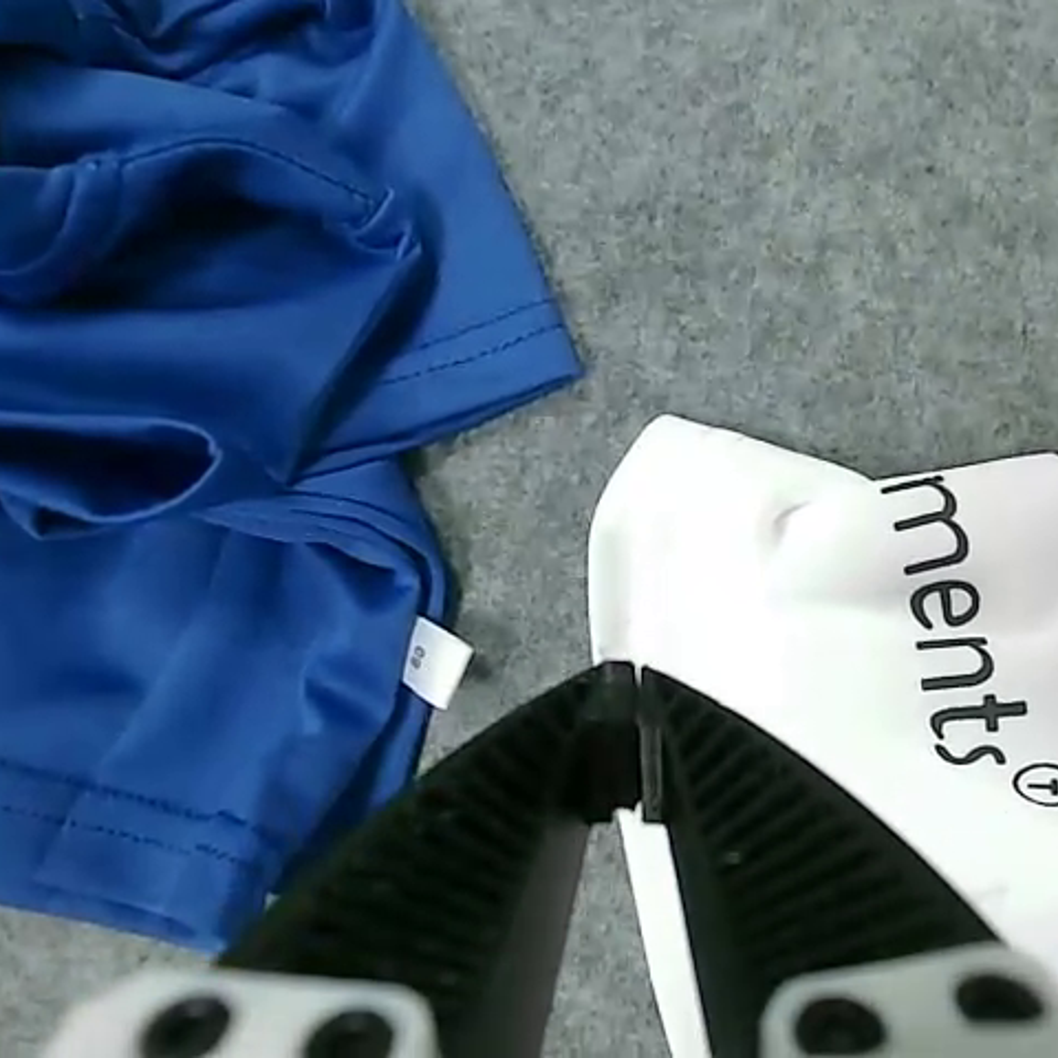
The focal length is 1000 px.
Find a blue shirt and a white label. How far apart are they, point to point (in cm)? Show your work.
Blue shirt: pixel (265, 276), depth ≈ 19.4 cm
White label: pixel (437, 655), depth ≈ 19.9 cm
Difference across the image ≈ 8.0 cm
Depth difference = 19.9 − 19.4 = 0.5 cm
Straight-line distance = √(difference across the image² + depth difference²) = √(8.0² + 0.5²) = 8.0 cm
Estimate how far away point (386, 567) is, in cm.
20.2
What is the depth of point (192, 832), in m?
0.194
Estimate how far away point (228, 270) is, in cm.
19.2
